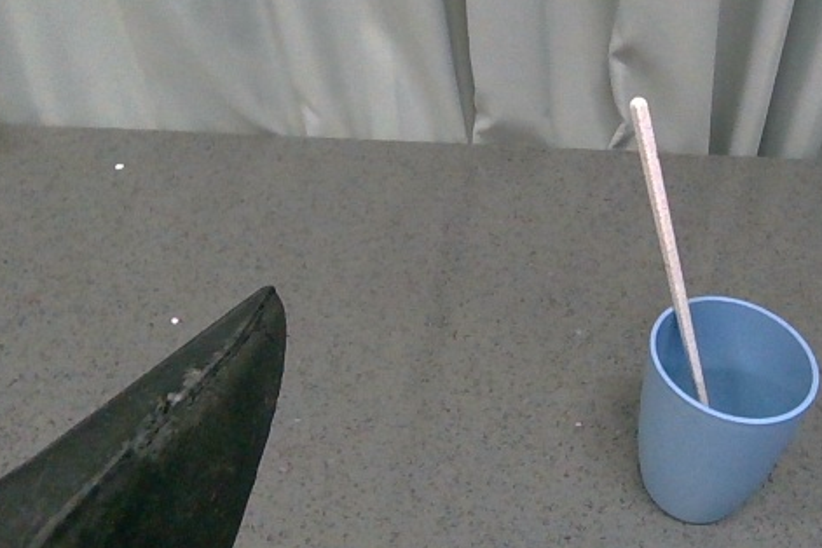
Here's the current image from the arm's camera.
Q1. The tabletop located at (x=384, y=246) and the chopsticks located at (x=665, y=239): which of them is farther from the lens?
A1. tabletop

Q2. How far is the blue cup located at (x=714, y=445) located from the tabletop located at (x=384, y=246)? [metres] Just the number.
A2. 0.313

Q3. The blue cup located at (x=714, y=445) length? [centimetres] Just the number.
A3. 11.9

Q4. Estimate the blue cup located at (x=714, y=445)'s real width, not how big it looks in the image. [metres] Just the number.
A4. 0.073

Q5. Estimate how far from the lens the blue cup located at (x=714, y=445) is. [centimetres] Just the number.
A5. 31.9

